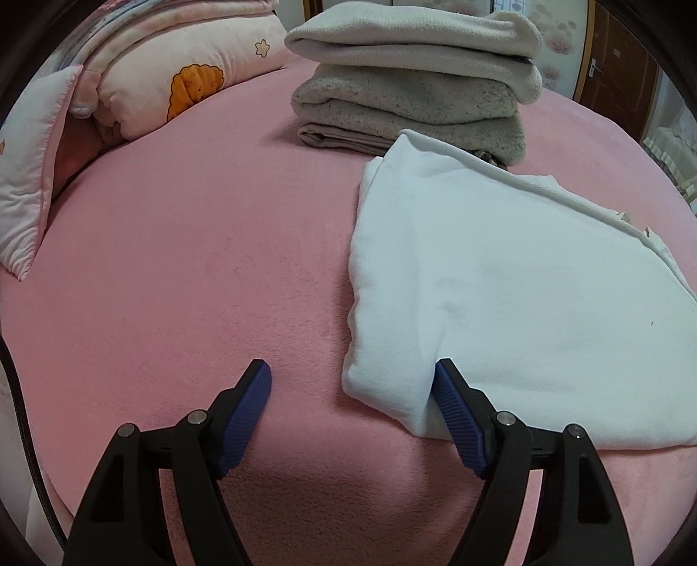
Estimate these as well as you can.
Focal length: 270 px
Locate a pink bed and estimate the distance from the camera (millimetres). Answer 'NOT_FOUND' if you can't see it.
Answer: (182, 270), 146 millimetres
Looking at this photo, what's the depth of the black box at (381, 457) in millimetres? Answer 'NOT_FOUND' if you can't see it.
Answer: NOT_FOUND
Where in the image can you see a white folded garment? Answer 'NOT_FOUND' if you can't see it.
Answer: (501, 278)
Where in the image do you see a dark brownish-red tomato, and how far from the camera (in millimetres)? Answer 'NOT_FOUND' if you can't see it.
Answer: NOT_FOUND
